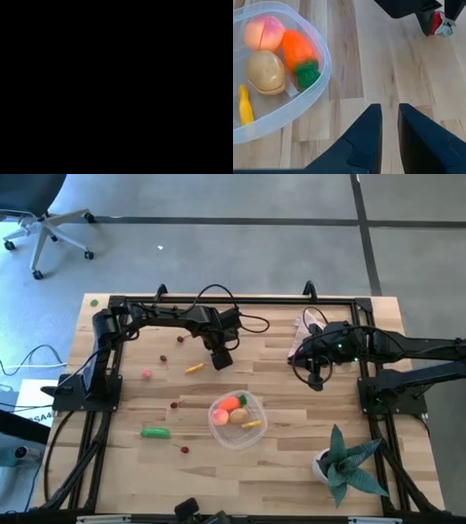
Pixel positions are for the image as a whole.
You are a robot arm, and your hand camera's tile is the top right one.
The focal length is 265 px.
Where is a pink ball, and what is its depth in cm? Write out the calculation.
Pixel: (264, 29)
Endpoints: (245, 33), (283, 33)
Size in pixels = 283 - 245 = 38 px
Real size ~ 4.7 cm
Distance = focal length * real size / size in pixels = 265 * 4.7 / 38 = 32.8 cm
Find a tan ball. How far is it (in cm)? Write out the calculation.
Pixel: (266, 71)
Endpoints: (266, 50), (266, 95)
Size in pixels = 95 - 50 = 45 px
Real size ~ 5.3 cm
Distance = focal length * real size / size in pixels = 265 * 5.3 / 45 = 31.2 cm
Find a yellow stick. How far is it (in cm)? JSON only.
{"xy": [245, 104], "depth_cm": 31.2}
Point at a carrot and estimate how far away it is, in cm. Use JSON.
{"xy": [298, 50], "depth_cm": 32.1}
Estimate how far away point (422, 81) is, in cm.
34.7
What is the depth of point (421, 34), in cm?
39.0
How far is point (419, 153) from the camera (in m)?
0.076
